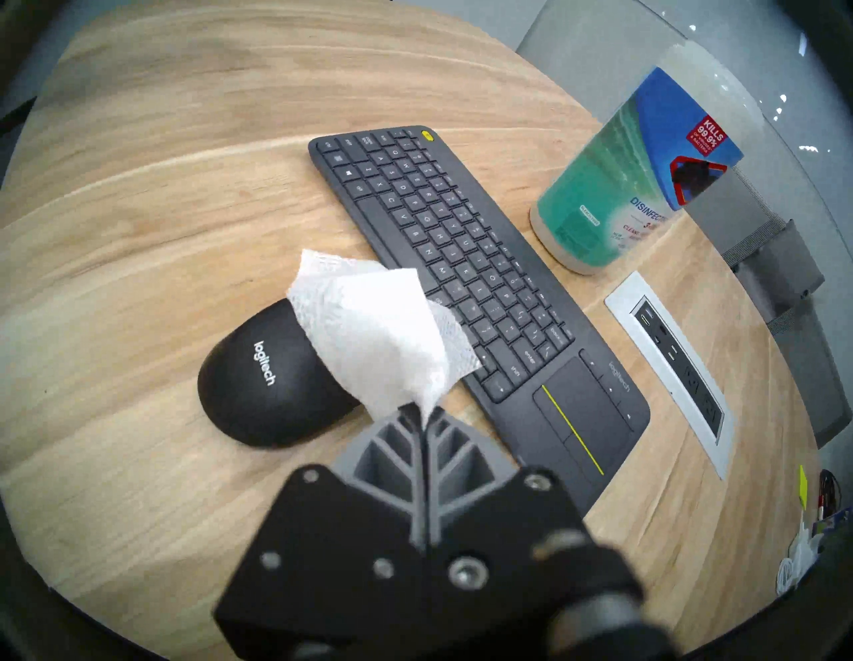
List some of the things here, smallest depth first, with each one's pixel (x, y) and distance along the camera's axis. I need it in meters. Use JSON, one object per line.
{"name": "black computer mouse", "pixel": [265, 384], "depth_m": 0.137}
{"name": "disinfecting wipes canister", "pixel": [690, 120], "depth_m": 0.191}
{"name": "black keyboard", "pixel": [552, 389], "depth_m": 0.226}
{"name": "power outlet panel", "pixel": [645, 319], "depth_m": 0.352}

